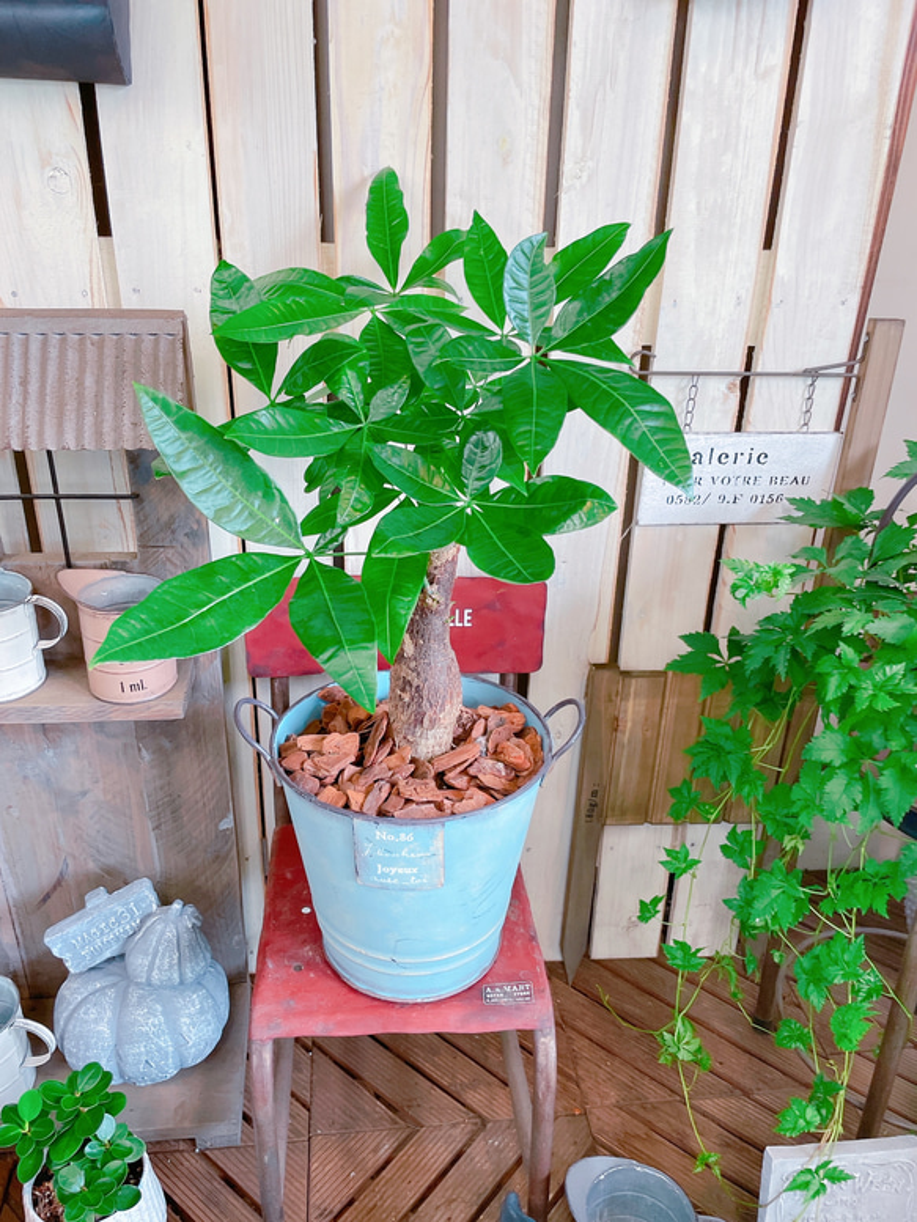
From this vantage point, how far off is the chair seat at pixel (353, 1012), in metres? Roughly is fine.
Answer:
Roughly 1.07 metres.
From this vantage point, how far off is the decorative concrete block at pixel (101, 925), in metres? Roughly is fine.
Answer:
Roughly 1.28 metres.
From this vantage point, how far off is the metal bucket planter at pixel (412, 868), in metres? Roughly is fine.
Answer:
Roughly 1.00 metres.
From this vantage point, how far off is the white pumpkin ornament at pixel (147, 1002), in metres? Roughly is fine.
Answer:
Roughly 1.26 metres.
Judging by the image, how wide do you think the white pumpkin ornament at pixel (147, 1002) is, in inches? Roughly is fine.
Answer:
Roughly 6 inches.
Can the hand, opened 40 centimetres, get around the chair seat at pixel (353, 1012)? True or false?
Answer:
True.
